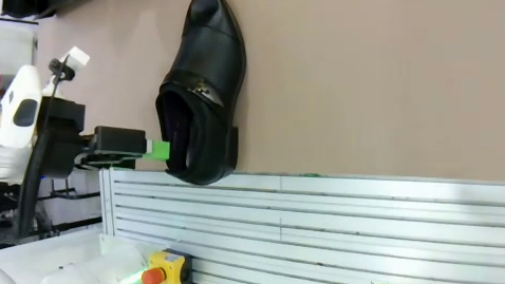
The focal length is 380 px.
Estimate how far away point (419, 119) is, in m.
0.40
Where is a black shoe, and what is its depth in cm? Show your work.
Position in the image: (197, 99)
Opposite edges: (162, 82), (239, 89)
Size in the image = √((239 − 162)² + (89 − 82)²) = 77 px
Physical size ≈ 10.1 cm
Depth = focal length × physical size ÷ size in the image = 380 × 10.1 ÷ 77 = 49.8 cm
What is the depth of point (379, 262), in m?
0.58
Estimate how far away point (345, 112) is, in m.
0.44
